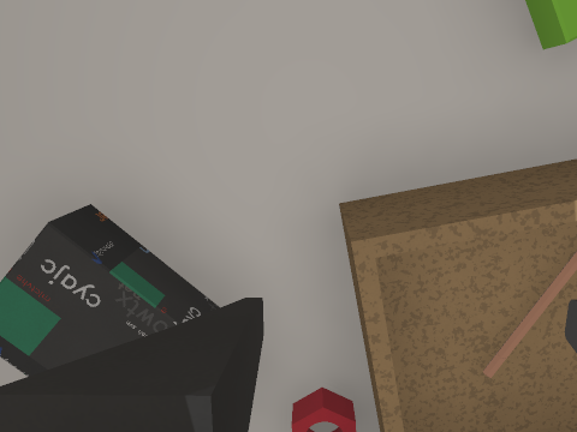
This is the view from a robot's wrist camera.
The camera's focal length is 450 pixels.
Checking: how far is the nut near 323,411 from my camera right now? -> It's about 8.7 inches away.
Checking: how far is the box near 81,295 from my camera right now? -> It's about 7.5 inches away.
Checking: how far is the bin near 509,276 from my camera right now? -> It's about 8.5 inches away.
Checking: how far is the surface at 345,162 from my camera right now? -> It's about 8.2 inches away.
